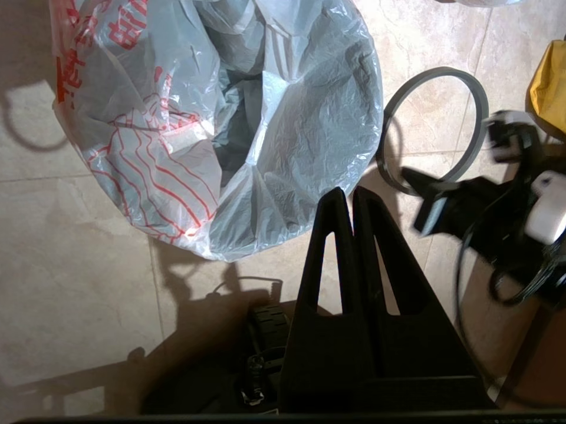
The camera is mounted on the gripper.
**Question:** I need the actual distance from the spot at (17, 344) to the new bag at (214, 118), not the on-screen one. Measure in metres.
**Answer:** 0.535 m

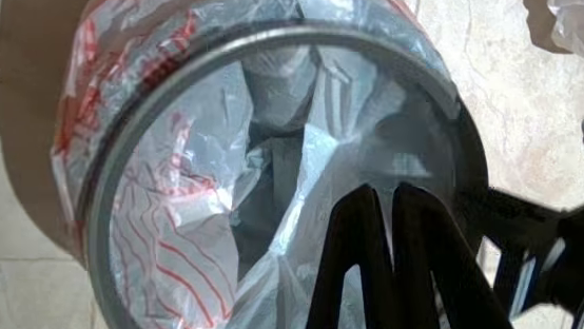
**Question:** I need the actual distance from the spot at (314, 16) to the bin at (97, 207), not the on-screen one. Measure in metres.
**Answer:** 0.156 m

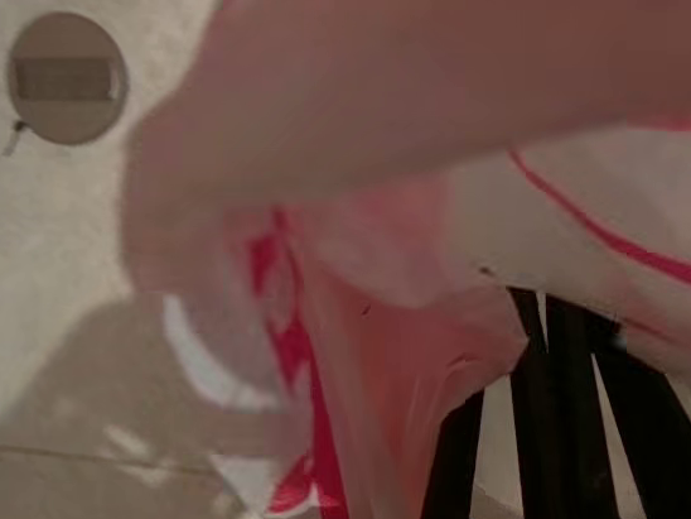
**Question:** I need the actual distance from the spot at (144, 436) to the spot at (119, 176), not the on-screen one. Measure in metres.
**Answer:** 0.128 m

